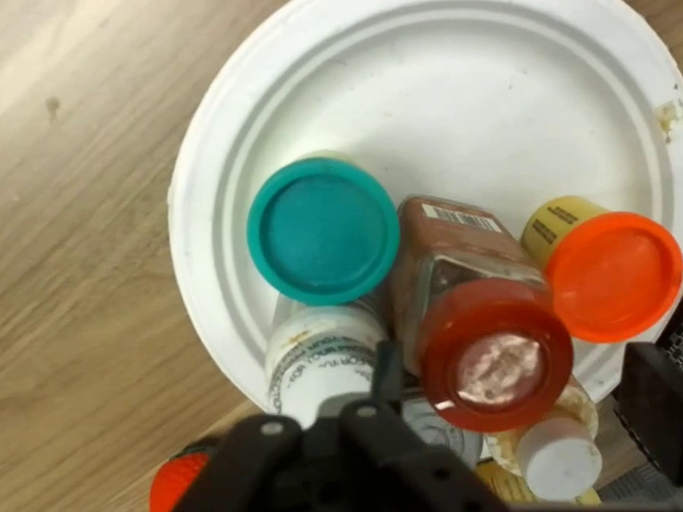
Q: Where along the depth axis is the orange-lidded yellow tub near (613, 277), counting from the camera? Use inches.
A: The z-distance from the camera to the orange-lidded yellow tub near (613, 277) is 8.5 inches.
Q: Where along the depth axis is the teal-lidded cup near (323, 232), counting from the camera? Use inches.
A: The z-distance from the camera to the teal-lidded cup near (323, 232) is 7.9 inches.
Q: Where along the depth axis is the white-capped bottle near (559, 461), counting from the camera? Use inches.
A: The z-distance from the camera to the white-capped bottle near (559, 461) is 7.6 inches.
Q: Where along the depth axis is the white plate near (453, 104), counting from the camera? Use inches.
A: The z-distance from the camera to the white plate near (453, 104) is 9.3 inches.
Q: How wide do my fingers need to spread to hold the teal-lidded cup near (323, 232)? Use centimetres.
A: The width across the teal-lidded cup near (323, 232) works out to 5.0 centimetres.
